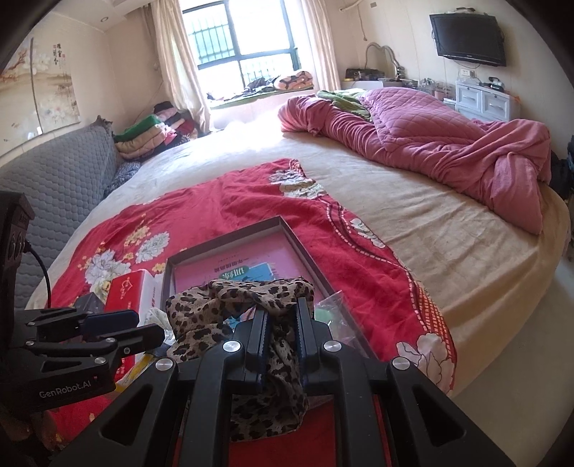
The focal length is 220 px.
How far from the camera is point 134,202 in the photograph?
77.5 cm

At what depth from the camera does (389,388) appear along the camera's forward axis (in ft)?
0.189

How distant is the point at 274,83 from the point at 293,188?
2791 mm

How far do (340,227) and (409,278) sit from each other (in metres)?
0.147

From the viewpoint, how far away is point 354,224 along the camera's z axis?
36.8cm

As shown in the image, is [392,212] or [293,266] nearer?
[293,266]

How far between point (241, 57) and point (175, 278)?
3.685m

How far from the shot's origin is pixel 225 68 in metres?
2.516

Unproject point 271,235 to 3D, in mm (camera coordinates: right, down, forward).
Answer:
(-20, -20, 398)

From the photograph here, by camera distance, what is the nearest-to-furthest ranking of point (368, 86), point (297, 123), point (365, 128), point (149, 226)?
1. point (149, 226)
2. point (365, 128)
3. point (297, 123)
4. point (368, 86)

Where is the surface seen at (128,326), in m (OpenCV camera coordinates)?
(-0.139, 0.072, 0.155)

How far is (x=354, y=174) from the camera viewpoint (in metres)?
0.554

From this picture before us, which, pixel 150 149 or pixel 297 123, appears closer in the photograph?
pixel 297 123

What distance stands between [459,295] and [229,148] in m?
1.113

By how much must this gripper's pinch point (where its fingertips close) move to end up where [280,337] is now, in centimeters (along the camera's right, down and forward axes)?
(-0.2, 1.0, -2.3)

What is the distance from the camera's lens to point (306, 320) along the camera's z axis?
97mm

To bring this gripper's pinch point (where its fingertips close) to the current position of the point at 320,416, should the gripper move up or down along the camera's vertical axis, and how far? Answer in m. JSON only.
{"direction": "down", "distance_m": 0.132}

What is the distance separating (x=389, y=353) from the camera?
0.655 feet

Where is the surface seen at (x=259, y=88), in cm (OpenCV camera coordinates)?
(-33.1, -223.5, 256.4)

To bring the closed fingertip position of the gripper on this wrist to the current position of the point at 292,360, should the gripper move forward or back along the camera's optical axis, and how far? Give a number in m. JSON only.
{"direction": "back", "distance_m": 0.029}

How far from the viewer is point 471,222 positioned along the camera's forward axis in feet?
1.047

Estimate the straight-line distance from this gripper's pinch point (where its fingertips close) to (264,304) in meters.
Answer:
0.024

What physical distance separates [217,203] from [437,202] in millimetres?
532

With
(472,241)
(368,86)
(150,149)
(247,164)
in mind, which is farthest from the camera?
(368,86)

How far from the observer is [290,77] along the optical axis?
91.17 inches

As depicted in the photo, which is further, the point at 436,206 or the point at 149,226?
the point at 149,226

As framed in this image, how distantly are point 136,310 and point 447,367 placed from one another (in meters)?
0.375
